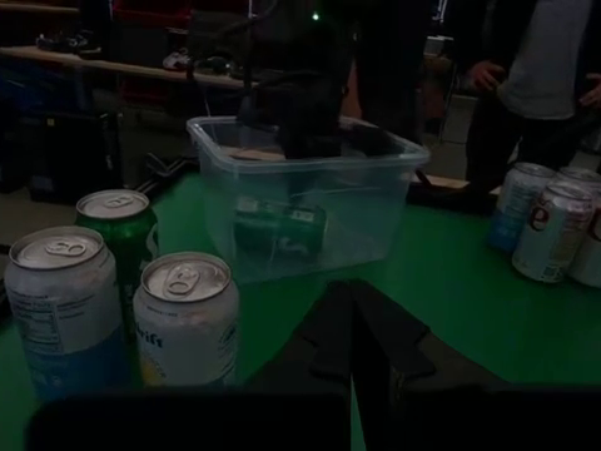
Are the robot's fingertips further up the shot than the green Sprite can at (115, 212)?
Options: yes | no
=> no
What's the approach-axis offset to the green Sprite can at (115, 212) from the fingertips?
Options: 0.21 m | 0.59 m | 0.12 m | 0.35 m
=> 0.21 m
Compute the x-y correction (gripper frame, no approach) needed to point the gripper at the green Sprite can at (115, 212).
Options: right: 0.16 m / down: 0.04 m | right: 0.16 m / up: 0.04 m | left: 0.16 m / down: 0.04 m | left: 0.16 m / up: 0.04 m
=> left: 0.16 m / down: 0.04 m
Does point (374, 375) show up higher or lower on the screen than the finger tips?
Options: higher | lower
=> lower
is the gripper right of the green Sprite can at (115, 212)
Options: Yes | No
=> Yes
